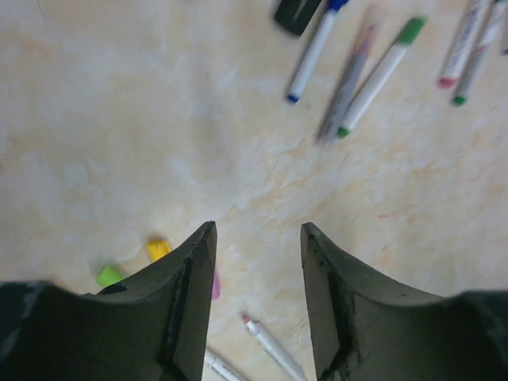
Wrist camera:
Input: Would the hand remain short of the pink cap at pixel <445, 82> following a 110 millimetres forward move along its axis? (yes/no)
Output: Yes
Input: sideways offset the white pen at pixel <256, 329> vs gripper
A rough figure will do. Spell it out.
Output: Two millimetres left
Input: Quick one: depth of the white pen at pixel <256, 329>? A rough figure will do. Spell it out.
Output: Two hundred sixty-nine millimetres
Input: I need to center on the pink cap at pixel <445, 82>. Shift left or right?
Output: Right
